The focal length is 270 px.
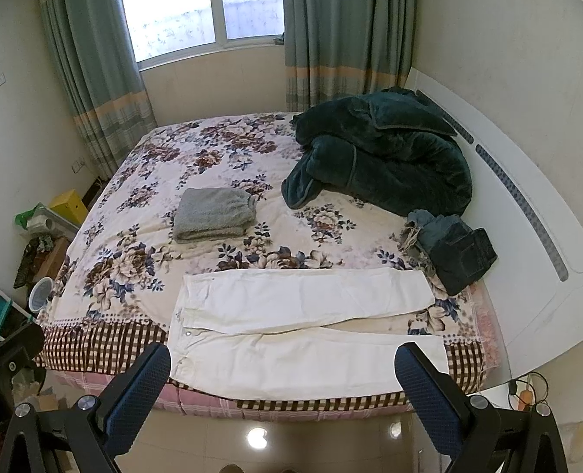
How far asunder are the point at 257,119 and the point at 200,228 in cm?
110.3

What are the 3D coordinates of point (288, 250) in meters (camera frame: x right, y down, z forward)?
(-0.012, 0.051, 1.008)

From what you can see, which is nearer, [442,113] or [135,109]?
[442,113]

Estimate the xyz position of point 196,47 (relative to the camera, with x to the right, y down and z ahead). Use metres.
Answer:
(-0.735, -1.566, 1.684)

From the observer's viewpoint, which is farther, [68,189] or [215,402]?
[68,189]

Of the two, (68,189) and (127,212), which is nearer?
(127,212)

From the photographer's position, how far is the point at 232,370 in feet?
2.300

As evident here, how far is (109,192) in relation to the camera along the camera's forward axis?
1353 millimetres

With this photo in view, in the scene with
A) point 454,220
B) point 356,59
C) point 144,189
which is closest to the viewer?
point 454,220

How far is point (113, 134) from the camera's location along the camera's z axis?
77.38 inches

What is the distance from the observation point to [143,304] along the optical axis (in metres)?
0.832

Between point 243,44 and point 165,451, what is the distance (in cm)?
268.5

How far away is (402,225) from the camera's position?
1100mm

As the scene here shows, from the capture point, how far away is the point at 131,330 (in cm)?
75.9

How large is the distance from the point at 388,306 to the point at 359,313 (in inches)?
4.20

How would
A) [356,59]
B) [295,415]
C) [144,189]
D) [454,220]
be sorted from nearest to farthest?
[295,415] < [454,220] < [144,189] < [356,59]

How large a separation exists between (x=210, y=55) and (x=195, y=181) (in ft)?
3.810

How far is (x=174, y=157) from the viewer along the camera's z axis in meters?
1.494

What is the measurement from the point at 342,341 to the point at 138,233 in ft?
3.152

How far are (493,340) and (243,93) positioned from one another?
2.201 m

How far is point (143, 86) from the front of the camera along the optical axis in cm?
174.9

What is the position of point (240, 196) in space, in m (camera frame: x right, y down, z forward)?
(-0.206, -0.165, 1.091)

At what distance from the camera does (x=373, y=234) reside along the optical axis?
1.062 meters
